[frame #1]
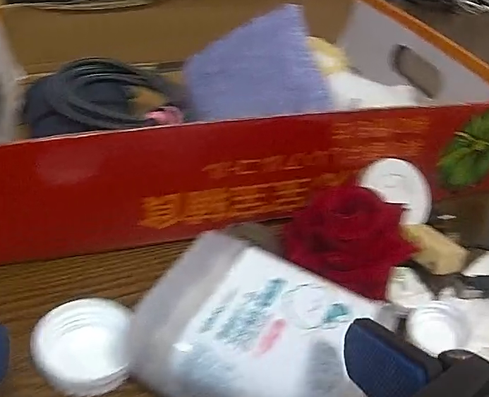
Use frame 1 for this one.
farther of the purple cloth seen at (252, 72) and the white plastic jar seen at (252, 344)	purple cloth
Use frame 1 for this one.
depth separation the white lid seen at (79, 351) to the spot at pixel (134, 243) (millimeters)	65
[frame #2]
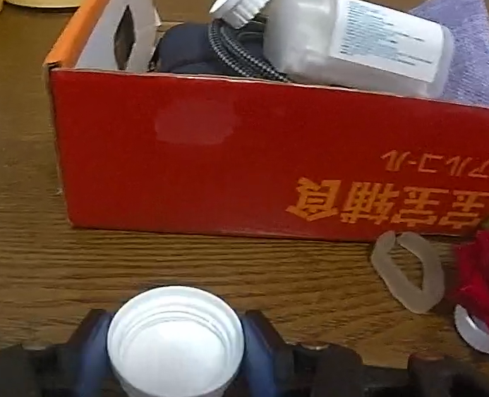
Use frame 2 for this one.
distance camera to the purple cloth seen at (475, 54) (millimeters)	249
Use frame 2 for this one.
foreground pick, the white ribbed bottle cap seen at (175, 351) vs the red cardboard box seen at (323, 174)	white ribbed bottle cap
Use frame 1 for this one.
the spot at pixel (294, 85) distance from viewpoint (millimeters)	310
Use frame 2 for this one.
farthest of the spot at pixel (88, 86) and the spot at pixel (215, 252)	spot at pixel (215, 252)
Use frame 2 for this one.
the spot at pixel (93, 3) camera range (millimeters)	210
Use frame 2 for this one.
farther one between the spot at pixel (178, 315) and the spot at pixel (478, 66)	spot at pixel (478, 66)
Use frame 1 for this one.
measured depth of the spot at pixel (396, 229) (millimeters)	237
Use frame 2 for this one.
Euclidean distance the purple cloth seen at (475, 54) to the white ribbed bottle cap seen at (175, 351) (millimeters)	211
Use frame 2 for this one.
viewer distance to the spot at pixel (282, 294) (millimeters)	190
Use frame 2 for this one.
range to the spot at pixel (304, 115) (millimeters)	172
